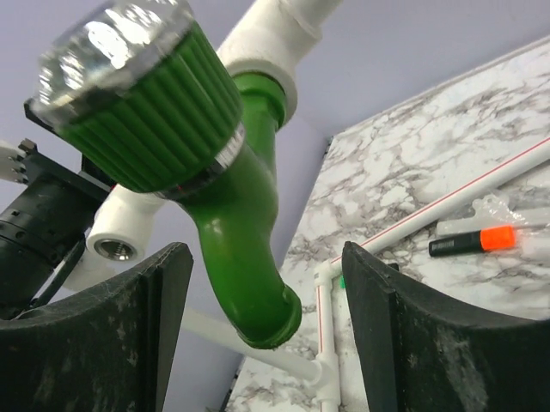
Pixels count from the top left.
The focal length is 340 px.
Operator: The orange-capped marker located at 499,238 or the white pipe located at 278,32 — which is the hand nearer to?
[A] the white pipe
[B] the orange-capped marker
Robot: A
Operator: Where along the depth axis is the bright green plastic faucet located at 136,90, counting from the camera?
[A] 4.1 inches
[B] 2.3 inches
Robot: B
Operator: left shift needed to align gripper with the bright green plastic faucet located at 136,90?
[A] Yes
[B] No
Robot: A
